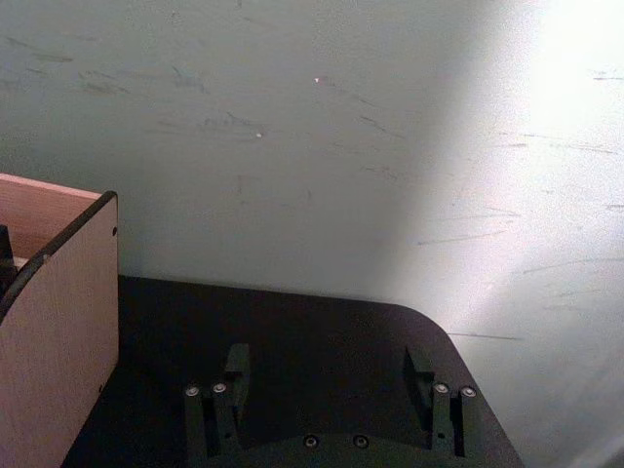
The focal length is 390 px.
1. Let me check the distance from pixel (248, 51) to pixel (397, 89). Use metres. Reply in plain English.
Pixel (248, 51) and pixel (397, 89) sit about 0.12 m from each other.
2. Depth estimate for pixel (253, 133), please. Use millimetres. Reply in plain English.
Pixel (253, 133) sits 311 mm from the camera.
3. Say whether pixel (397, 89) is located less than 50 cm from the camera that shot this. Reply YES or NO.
YES
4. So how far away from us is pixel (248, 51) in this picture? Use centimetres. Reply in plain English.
The distance from the camera to pixel (248, 51) is 28 cm.
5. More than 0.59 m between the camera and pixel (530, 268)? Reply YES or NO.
NO
